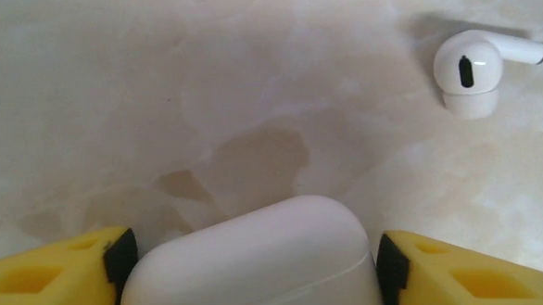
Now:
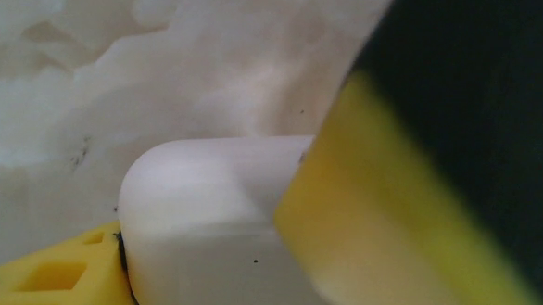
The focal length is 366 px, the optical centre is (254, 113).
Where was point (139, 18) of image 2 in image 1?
[299, 193]
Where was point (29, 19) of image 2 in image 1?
[169, 163]
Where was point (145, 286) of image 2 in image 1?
out of view
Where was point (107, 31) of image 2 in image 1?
[257, 201]
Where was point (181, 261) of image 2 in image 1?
out of view
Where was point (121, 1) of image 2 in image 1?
[284, 166]
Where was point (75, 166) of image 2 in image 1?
out of view
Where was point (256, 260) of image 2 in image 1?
out of view
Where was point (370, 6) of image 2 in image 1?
out of view
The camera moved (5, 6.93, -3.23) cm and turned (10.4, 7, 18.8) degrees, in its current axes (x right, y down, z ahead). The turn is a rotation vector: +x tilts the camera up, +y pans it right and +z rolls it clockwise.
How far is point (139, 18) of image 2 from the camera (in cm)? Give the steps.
Match in image 1: (299, 193)
Lens distortion: small
With the camera's turn undone = (299, 193) rotated by (-10.4, -7, -18.8) degrees = (291, 251)
Shift in y = 251 - 18 = 233 px
Pixels from centre = 251 - 113 = 138 px
Depth = (focal length * move down - pixels from centre * move ahead) / shift = (366 * 6.93 - 138 * (-3.23)) / 233 = (2536.38 - (-445.74)) / 233 = 2982.12 / 233 = 12.8 cm
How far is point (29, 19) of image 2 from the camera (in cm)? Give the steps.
Match in image 1: (169, 163)
Lens distortion: small
With the camera's turn undone = (169, 163) rotated by (-10.4, -7, -18.8) degrees = (150, 270)
Shift in y = 270 - 19 = 251 px
Pixels from centre = 270 - 113 = 157 px
Depth = (focal length * move down - pixels from centre * move ahead) / shift = (366 * 6.93 - 157 * (-3.23)) / 251 = (2536.38 - (-507.11)) / 251 = 3043.49 / 251 = 12.1 cm
